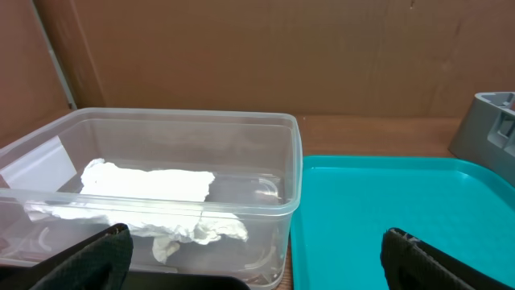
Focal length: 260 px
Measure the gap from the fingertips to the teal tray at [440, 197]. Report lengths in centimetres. ~36.0 cm
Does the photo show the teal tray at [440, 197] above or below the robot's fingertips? above
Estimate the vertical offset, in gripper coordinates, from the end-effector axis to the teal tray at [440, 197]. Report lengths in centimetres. 14.7 cm down
